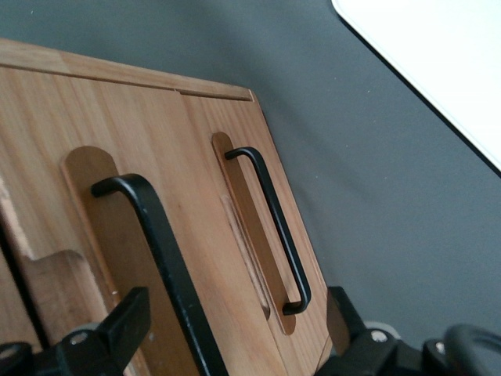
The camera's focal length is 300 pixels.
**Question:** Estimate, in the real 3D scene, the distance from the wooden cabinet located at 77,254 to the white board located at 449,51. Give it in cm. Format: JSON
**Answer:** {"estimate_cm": 35.8}

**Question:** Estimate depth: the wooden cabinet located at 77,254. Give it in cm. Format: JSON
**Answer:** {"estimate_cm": 14.0}

